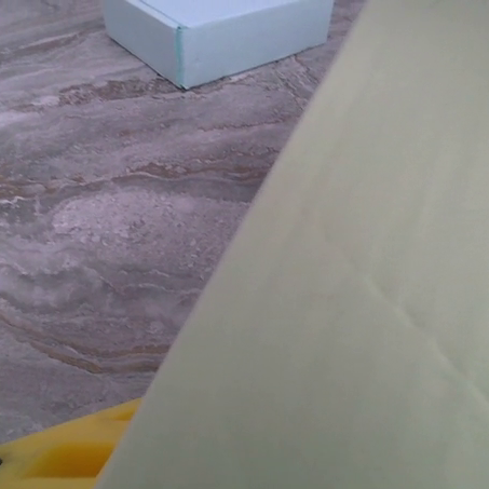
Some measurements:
Operator: For alignment with the pale blue box at pixel <197, 42>, what lateral step should the arm take?
Robot: 31 mm left
Operator: how far till the fingertips are even with the pale blue box at pixel <197, 42>
Robot: approximately 242 mm
Operator: How far is the pale blue box at pixel <197, 42> from the tool's pointing line, up or down, in the wrist camera image?
Robot: 81 mm up
